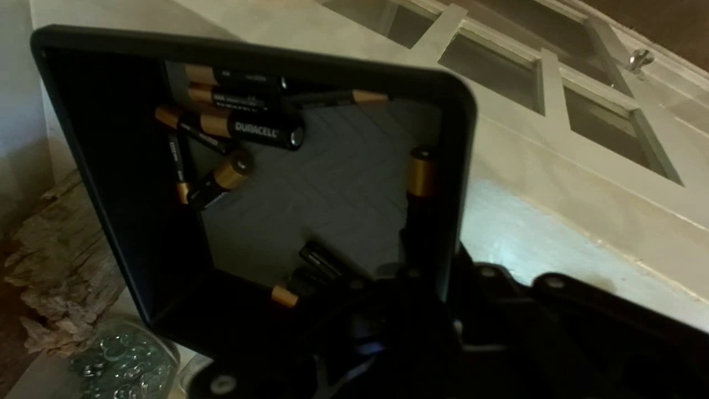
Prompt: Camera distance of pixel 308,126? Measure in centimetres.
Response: 17.5

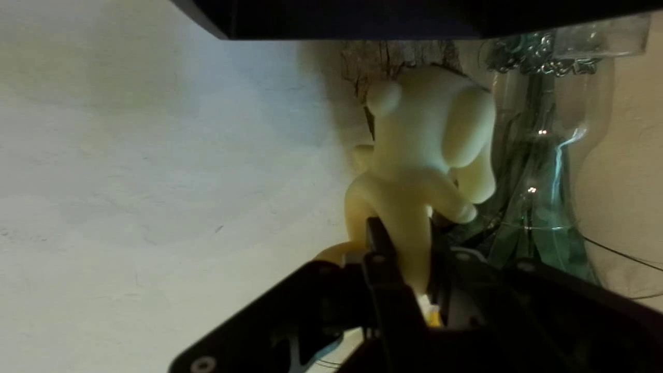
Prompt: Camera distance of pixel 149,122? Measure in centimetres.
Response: 26.8

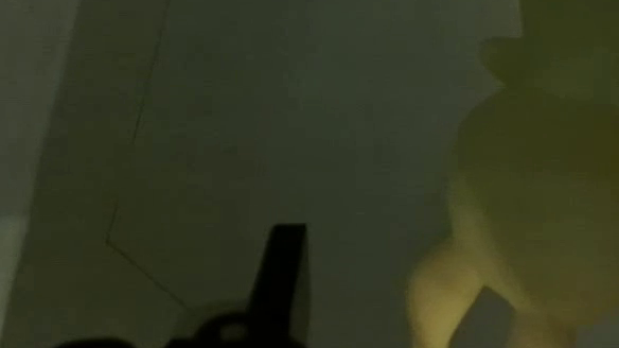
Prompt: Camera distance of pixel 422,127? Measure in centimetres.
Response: 49.0

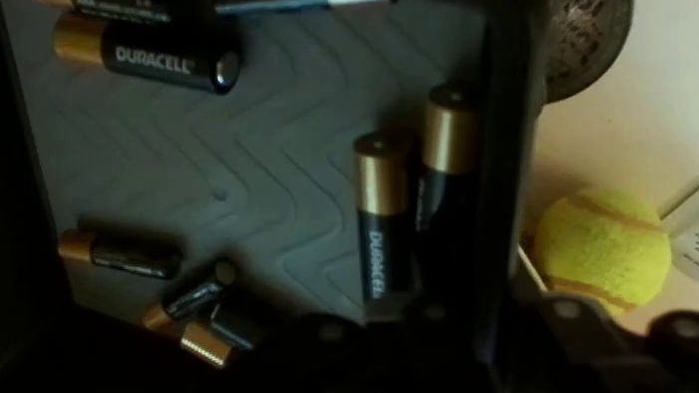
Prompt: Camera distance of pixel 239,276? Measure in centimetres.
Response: 22.1

